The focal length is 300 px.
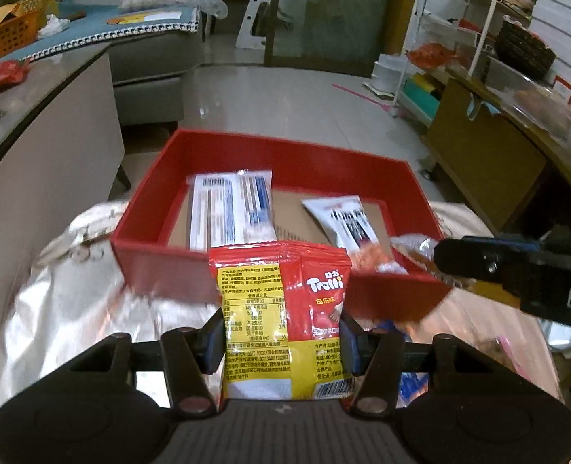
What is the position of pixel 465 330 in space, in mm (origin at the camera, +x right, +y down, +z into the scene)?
(190, 101, 264)

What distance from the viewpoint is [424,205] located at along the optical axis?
294mm

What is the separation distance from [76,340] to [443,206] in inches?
18.94

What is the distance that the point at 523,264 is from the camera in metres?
0.075

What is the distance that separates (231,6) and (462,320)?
2.860m

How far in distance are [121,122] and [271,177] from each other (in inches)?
25.26

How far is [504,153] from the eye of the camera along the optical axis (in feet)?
1.931

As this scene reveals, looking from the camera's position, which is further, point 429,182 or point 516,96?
point 429,182

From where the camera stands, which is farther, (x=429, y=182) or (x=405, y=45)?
(x=405, y=45)

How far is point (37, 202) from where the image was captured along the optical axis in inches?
10.96

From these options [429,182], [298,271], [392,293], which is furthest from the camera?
[429,182]

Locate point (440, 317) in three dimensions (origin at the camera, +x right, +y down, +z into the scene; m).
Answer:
(0.160, 0.086, 0.272)

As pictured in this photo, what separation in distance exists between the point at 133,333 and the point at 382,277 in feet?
0.666

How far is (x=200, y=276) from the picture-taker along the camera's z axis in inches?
8.75

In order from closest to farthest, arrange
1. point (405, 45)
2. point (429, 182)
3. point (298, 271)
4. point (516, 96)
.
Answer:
point (298, 271) → point (516, 96) → point (429, 182) → point (405, 45)

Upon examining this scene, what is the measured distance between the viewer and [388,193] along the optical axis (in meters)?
0.365

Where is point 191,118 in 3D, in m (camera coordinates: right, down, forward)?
(-0.349, -0.428, 1.042)

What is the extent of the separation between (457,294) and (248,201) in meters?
0.253

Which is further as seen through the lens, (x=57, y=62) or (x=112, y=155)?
(x=112, y=155)

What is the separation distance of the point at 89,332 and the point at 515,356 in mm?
431

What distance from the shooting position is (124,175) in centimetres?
69.7

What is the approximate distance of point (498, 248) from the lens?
0.085m

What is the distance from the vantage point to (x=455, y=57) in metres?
0.857
